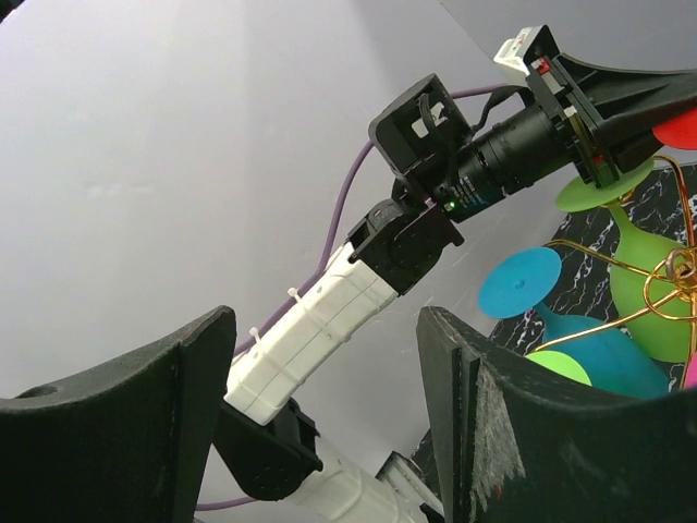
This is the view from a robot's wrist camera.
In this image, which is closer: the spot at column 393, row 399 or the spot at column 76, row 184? spot at column 76, row 184
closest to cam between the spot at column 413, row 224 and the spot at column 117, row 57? spot at column 413, row 224
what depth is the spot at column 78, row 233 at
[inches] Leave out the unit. 25.6
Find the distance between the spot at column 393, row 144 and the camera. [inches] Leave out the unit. 13.5
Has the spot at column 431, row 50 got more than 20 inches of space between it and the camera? yes
